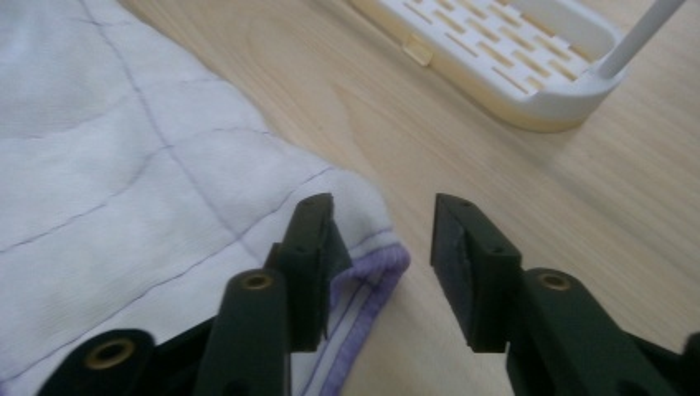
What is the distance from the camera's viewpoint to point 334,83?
18.9 cm

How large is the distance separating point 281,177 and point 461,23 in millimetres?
142

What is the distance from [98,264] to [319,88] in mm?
127

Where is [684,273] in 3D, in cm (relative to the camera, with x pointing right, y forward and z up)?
(13.7, 14.6, -3.1)

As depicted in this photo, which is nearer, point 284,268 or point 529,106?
point 284,268

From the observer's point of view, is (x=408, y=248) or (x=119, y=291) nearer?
(x=119, y=291)

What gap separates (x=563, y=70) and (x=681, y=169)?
71 millimetres

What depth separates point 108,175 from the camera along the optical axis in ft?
0.44

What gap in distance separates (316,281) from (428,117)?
0.13 m

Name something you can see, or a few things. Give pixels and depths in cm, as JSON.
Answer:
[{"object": "cloth", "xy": [124, 165], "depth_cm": 13.7}]

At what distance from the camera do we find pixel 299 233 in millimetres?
75

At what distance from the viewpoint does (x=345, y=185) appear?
0.351 feet

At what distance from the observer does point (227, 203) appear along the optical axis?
11.7 cm

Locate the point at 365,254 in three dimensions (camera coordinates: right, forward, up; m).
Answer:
(0.004, 0.094, -0.015)

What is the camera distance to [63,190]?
0.13 meters

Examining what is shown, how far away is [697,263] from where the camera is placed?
5.83 inches

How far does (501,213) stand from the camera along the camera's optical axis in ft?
0.52

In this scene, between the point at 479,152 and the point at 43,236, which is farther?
the point at 479,152
